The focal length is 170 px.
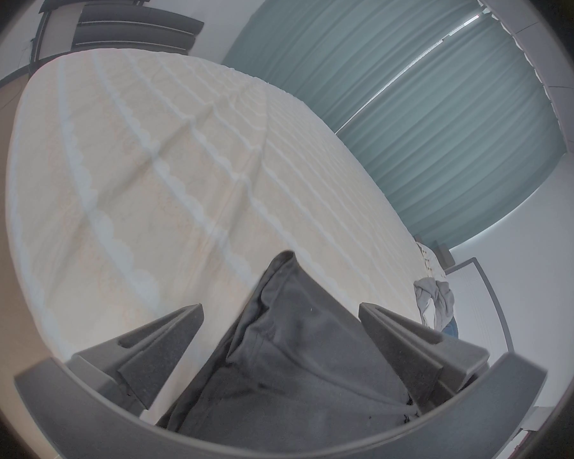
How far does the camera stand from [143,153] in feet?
0.40

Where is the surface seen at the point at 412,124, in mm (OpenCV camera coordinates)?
(1074, -875, 1054)

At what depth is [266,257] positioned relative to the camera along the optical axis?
17.1cm

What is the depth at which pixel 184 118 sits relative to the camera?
0.584 feet

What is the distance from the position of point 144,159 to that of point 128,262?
10.2 centimetres

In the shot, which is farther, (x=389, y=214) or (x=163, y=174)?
(x=389, y=214)

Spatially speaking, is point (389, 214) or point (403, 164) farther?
point (403, 164)

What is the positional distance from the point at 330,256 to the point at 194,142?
0.813ft

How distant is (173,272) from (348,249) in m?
0.28

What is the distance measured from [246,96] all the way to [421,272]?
1178 mm

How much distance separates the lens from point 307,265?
205mm

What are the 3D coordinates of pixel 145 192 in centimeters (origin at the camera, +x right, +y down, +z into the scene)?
(-12.2, -3.2, 11.2)

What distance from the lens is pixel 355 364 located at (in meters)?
0.16

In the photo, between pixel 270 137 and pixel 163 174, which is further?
pixel 270 137

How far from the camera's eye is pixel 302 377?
0.11 meters

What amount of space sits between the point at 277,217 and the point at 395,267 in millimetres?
457

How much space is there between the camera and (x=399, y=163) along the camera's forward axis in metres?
1.26

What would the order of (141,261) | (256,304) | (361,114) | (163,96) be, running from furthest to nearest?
(361,114), (163,96), (256,304), (141,261)

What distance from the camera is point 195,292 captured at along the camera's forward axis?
108mm

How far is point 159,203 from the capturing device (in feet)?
0.39

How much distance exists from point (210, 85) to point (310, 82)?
1456 millimetres

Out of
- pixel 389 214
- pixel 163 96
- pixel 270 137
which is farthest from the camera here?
pixel 389 214

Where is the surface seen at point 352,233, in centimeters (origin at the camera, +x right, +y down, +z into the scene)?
(14.1, 1.0, 34.4)
